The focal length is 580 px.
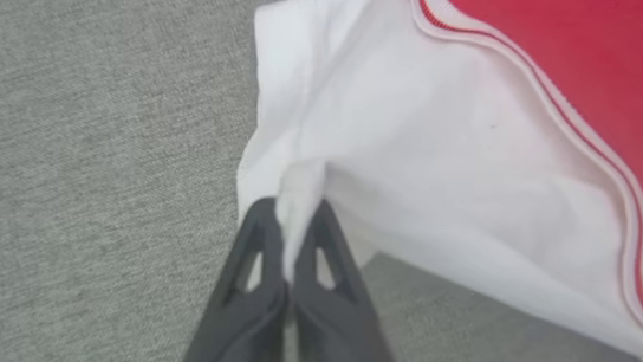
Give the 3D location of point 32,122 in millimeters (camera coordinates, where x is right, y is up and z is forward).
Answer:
(-89, 18, 177)

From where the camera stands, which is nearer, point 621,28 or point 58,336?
point 58,336

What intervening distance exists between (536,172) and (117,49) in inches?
5.33

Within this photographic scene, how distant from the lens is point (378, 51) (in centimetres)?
17.6

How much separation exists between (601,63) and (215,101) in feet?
0.414

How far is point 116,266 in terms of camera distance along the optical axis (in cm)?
16.8

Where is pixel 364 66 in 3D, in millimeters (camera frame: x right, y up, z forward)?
(13, 34, 172)

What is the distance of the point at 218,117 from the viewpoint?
0.180 meters

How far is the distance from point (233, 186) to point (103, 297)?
4.9 centimetres

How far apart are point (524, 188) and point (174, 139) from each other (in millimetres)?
105

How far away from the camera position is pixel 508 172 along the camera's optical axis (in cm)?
16.7

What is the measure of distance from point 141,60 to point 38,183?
4.9 cm

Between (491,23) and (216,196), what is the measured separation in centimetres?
10.6

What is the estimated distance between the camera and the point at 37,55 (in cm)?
18.4

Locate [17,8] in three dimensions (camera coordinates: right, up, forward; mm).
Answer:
(-101, 57, 189)

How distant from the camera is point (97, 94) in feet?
0.592

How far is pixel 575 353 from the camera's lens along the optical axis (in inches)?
6.69

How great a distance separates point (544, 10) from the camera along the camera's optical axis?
0.640ft

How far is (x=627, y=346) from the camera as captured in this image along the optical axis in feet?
0.523
